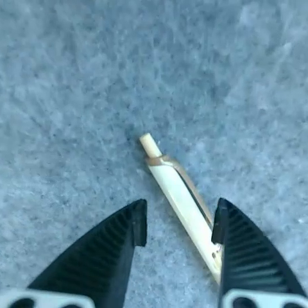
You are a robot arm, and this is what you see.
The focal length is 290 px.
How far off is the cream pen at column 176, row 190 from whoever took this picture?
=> 13.3 centimeters.
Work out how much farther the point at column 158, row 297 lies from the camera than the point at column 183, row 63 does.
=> 3.4 centimeters.
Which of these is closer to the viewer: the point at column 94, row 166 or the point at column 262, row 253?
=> The point at column 262, row 253.
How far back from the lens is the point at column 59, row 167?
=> 14.0 centimeters.
